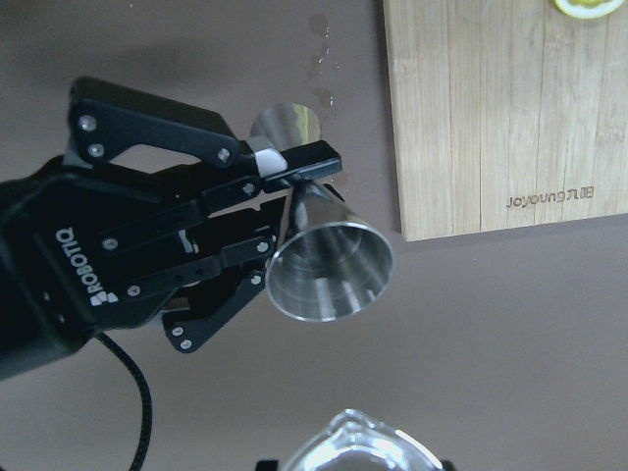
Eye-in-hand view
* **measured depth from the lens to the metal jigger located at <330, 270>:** 18.8 cm
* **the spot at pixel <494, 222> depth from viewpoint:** 38.0 cm
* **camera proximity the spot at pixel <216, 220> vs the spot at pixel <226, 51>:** the spot at pixel <216, 220>
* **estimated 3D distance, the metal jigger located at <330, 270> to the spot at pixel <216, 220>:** 6.1 cm
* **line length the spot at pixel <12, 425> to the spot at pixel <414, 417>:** 43.6 cm
